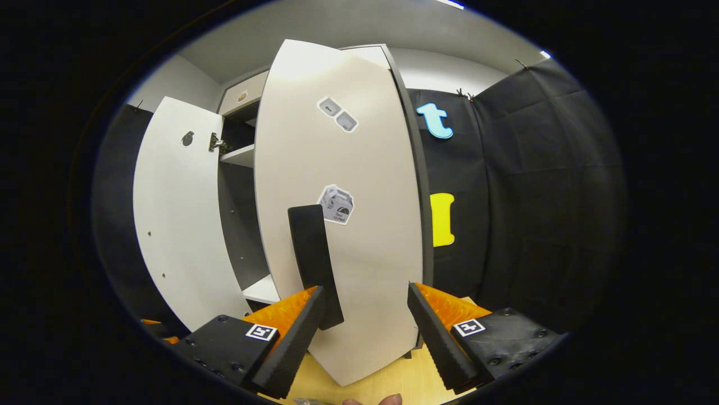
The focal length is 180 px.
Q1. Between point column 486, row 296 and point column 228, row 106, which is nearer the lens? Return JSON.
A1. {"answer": "point column 228, row 106"}

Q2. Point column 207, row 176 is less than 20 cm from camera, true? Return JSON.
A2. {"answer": false}

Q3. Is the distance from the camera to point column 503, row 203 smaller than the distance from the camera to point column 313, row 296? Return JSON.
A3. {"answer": false}

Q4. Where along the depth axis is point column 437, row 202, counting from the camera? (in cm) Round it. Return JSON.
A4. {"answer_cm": 90}

